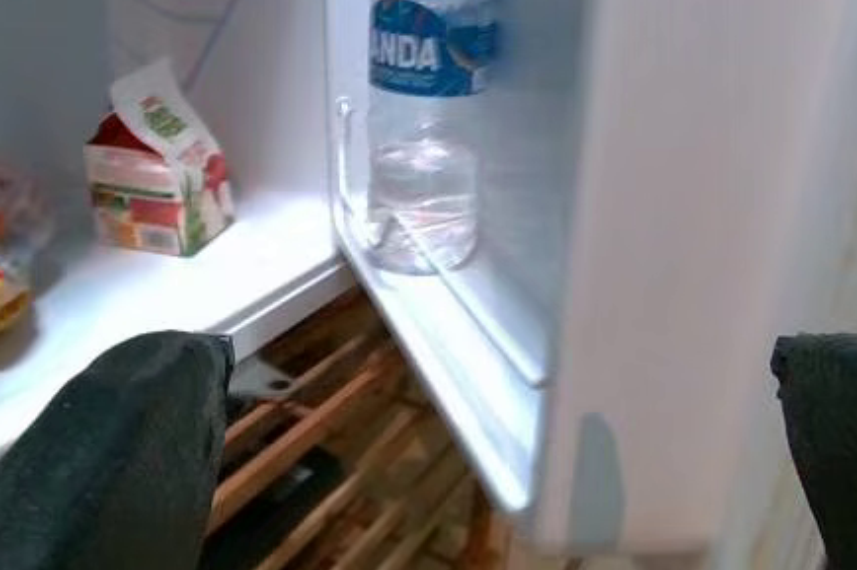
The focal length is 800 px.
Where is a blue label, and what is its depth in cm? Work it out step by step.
Position in the image: (427, 54)
Endpoints: (370, 40), (486, 63)
Size in the image = sqrt((486 - 370)^2 + (63 - 40)^2) = 118 px
Real size: about 6.2 cm
Distance from the camera = focal length * real size / size in the image = 800 * 6.2 / 118 = 42.0 cm
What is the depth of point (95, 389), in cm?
7.4
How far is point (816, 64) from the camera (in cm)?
21.0
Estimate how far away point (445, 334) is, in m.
0.419
